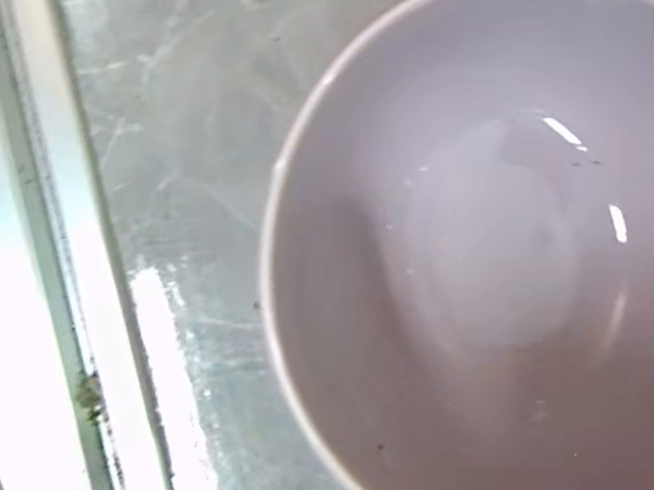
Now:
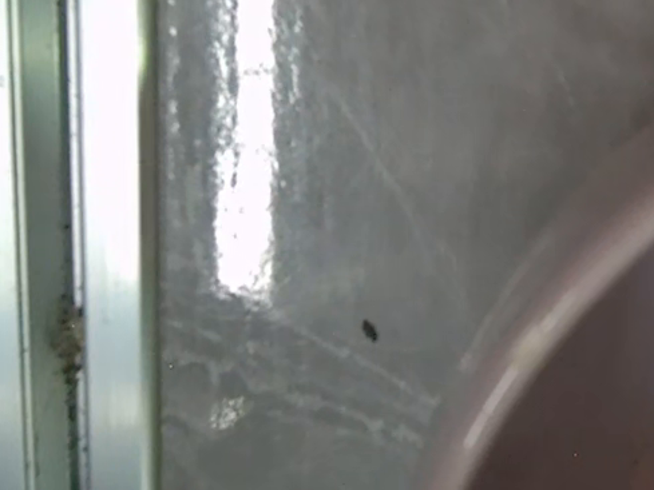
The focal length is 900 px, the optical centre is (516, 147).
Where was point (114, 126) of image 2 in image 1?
[90, 249]
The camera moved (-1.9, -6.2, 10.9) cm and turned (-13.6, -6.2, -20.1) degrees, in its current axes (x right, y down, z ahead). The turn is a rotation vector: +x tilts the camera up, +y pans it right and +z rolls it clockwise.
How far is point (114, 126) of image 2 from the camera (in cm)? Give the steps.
Same point in image 1: (90, 249)
Lens distortion: small
Corrected for the turn = (90, 249) rotated by (13.6, 6.2, 20.1) degrees = (223, -94)
Shift in y = -94 - 126 = -220 px
Pixels from centre = -94 - 147 = -241 px
Depth = (focal length · move down - pixels from centre · move ahead) / shift = (900 · (-6.2) - (-241) · 10.9) / (-220) = (-5580 - (-2626.9)) / (-220) = -2953.1 / (-220) = 13.4 cm
